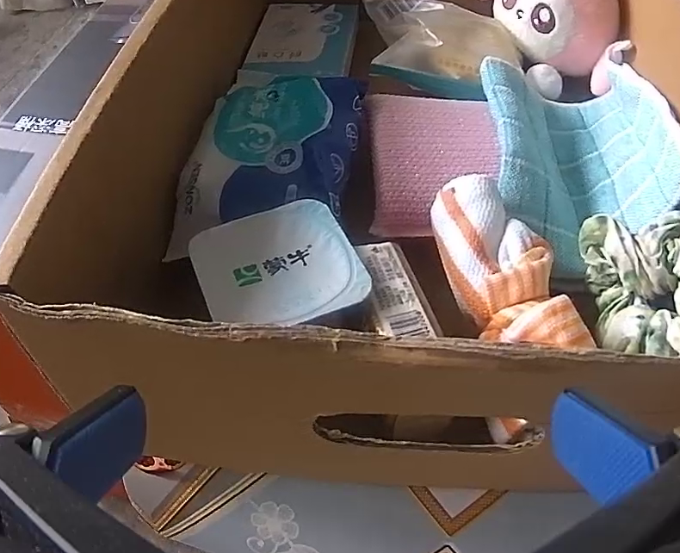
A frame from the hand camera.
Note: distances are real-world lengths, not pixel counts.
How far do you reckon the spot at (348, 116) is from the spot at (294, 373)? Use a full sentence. The actual distance between the spot at (348, 116) and the spot at (294, 373) is close to 0.203 m.
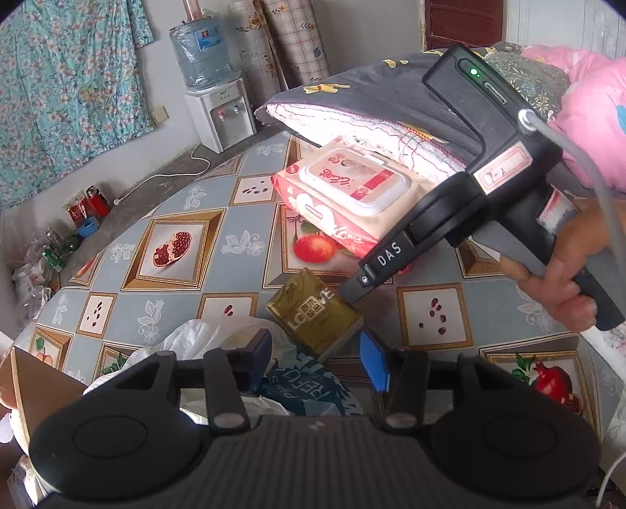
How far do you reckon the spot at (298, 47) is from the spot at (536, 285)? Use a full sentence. The actual distance between the spot at (298, 47) and the spot at (536, 285) is close to 1.766 m.
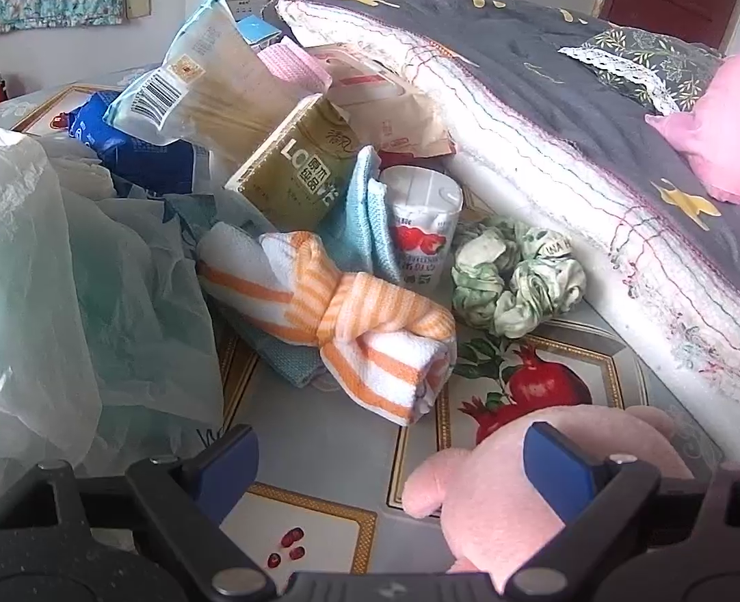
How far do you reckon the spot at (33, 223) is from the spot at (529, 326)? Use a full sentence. The actual distance between the spot at (33, 223) and the spot at (529, 326) is close to 0.242 m.
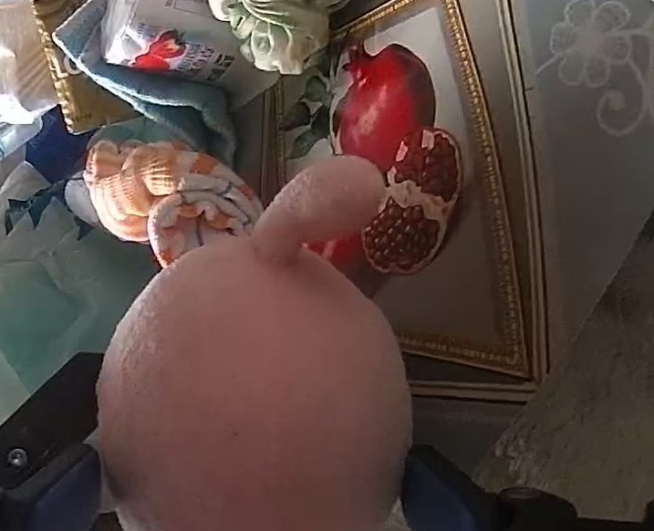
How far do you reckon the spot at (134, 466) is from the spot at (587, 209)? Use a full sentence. The actual distance between the spot at (134, 466) and the spot at (587, 209) is close to 0.102 m.
